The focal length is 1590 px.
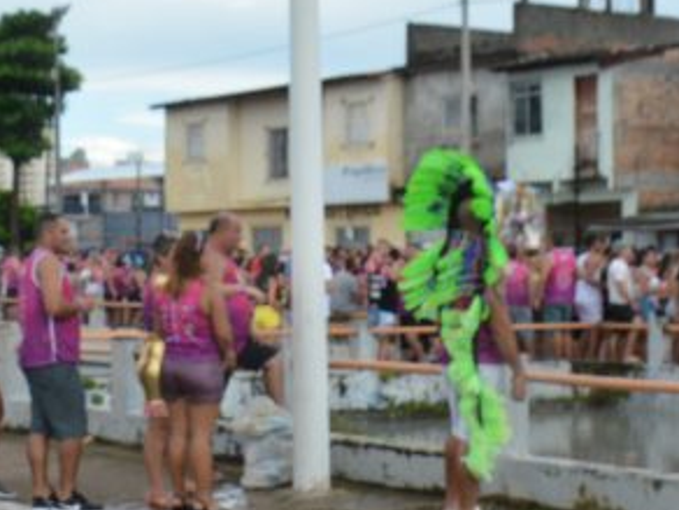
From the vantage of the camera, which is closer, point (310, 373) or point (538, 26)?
point (310, 373)

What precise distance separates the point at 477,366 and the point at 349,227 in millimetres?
36239

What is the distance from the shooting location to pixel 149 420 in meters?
9.61

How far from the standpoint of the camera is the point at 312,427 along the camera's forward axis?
33.5 ft

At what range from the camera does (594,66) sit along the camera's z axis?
38778mm

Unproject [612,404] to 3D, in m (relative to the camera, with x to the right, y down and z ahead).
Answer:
(2.65, 1.46, 16.02)

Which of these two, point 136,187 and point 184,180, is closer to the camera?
point 184,180

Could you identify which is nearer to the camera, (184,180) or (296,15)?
(296,15)

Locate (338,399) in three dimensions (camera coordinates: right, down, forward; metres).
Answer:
(-0.02, 1.37, 15.16)

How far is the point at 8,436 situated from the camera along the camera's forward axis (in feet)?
43.6

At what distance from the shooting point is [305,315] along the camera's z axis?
10270mm

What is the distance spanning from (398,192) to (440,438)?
99.3ft

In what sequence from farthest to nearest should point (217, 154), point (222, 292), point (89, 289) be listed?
1. point (217, 154)
2. point (89, 289)
3. point (222, 292)

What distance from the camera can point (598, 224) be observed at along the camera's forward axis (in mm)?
39284

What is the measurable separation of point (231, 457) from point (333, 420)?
2740 mm

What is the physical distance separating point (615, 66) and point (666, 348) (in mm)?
20958

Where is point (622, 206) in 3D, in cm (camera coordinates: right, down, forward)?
(671, -116, 3926)

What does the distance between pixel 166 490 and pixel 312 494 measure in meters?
1.05

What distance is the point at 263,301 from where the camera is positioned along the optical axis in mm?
13172

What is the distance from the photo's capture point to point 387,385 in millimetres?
15375

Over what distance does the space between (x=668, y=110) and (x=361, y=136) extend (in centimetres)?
880

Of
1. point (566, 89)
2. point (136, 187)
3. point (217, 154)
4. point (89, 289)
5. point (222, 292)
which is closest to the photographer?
point (222, 292)

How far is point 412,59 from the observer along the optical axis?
146 ft
